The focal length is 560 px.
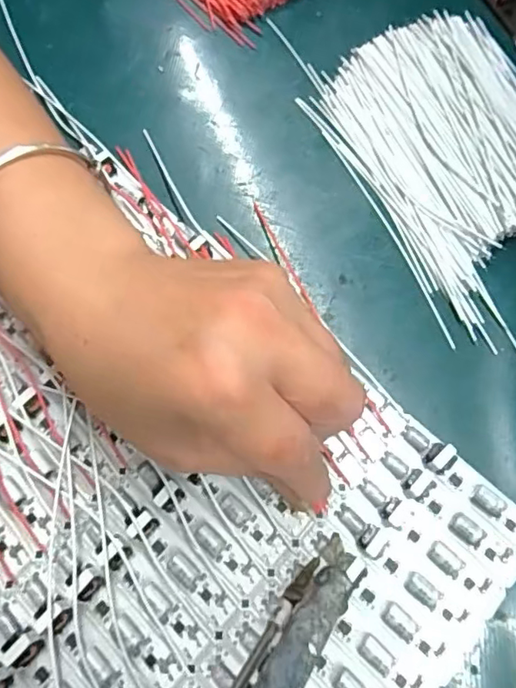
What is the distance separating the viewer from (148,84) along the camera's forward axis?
1.085 ft

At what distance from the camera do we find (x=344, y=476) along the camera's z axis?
0.250 m

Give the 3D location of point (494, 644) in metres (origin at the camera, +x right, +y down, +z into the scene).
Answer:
(0.093, 0.117, 0.227)

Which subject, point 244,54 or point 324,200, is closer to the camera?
point 324,200

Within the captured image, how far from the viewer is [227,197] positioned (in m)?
0.308

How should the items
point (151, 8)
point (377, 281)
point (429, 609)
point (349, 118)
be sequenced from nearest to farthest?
point (429, 609)
point (377, 281)
point (349, 118)
point (151, 8)

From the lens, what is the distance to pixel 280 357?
0.177 metres

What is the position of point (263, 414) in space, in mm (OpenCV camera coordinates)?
(2, 21, 175)

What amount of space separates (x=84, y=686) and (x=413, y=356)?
0.191 m

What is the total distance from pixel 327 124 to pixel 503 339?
0.509 ft

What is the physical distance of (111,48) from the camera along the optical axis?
33.8 centimetres

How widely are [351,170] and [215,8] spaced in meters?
0.153

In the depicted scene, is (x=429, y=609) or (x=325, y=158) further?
(x=325, y=158)

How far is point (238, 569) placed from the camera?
0.790 ft

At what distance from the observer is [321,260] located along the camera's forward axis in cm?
28.8

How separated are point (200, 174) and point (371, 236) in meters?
0.103

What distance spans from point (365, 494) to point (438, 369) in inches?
2.68

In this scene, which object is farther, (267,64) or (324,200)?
(267,64)

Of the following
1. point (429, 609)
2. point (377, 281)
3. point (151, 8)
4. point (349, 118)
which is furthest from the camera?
point (151, 8)

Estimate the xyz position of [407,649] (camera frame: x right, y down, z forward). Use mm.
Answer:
(59, 119, 228)

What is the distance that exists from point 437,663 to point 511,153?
24.5 centimetres

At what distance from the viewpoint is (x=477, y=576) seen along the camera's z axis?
0.234 meters

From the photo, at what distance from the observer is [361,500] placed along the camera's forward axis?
248 mm
